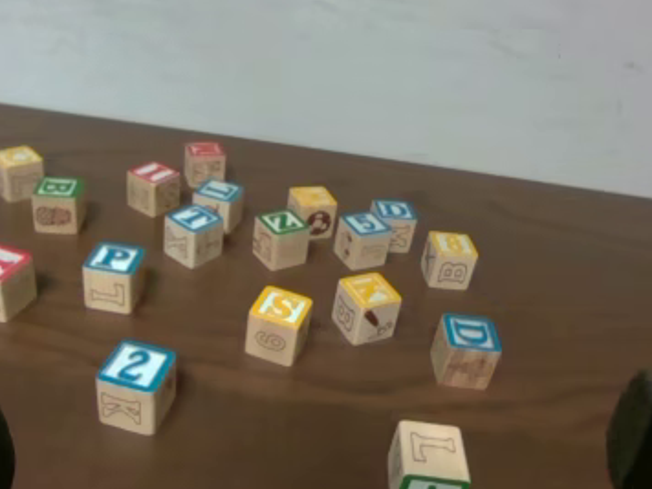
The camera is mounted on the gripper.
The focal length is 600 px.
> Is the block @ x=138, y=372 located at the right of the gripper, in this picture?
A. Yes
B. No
B.
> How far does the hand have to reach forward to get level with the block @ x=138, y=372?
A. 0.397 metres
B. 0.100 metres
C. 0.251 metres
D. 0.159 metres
D.
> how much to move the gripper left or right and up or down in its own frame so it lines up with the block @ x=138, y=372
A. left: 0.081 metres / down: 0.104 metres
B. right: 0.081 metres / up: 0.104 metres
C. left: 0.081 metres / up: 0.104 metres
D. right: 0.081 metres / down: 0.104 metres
A.
